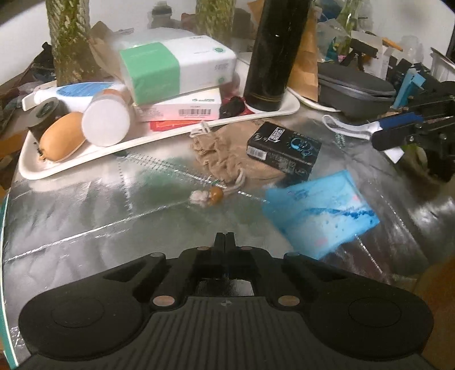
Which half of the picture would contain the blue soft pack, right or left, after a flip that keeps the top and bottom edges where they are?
left

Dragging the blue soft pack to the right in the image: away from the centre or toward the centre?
away from the centre

